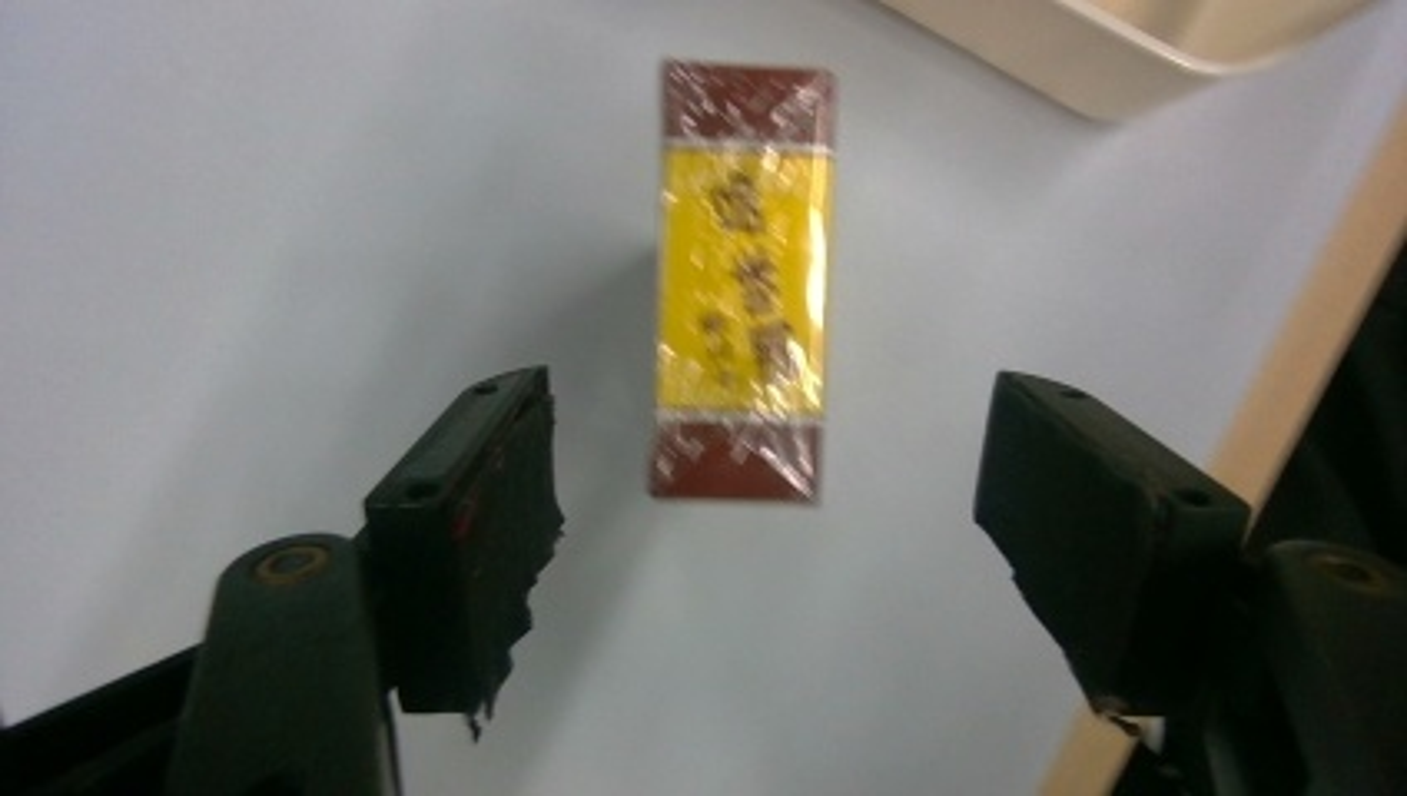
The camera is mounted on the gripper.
The span of the box along its longest direction is 0.058 m.
In this image, the depth of the box is roughly 0.096 m.
The box measures 0.022 m across.
Seen from the camera, the tray lies at a depth of 0.172 m.
